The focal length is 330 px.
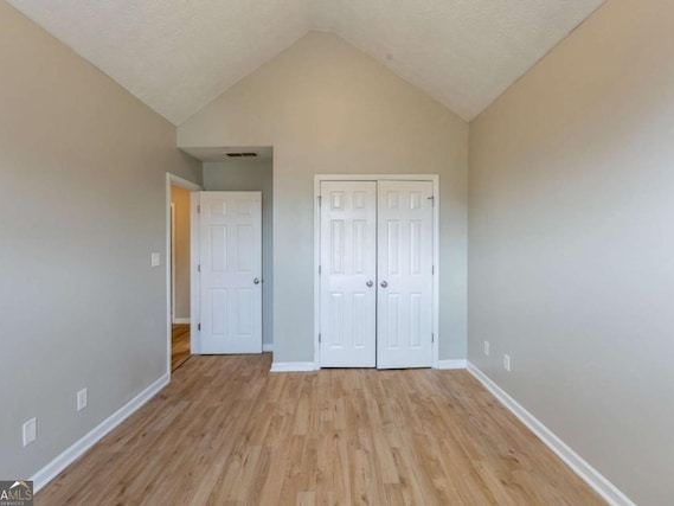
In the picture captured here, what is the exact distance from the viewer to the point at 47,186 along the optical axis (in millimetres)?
1888

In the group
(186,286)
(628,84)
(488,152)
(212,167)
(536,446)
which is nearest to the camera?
(628,84)

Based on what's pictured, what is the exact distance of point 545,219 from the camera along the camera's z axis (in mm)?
2238

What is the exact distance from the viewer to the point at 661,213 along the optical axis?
1.44 metres

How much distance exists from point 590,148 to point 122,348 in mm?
3424

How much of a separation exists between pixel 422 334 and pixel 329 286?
1117 millimetres

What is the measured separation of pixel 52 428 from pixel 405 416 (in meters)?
2.29

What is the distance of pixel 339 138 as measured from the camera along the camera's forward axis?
11.2ft

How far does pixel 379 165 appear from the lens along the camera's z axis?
3440 millimetres

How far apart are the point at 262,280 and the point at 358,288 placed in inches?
49.6

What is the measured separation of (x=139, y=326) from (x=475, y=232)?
3.22 meters

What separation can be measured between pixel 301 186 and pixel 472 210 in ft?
5.84

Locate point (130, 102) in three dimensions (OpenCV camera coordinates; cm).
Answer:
(-164, -120, 264)

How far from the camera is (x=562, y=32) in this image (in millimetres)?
2013

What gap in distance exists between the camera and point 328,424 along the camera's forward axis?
8.01 ft

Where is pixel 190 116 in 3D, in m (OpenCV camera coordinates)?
(-1.49, -1.39, 3.36)

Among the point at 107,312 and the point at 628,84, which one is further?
the point at 107,312

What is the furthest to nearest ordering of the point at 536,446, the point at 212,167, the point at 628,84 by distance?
1. the point at 212,167
2. the point at 536,446
3. the point at 628,84

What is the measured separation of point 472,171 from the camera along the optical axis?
3.40 meters

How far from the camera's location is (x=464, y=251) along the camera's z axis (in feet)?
11.5

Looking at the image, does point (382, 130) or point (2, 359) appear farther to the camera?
point (382, 130)

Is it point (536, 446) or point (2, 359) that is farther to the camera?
point (536, 446)

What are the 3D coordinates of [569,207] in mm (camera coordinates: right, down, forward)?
(1405, -273, 2002)
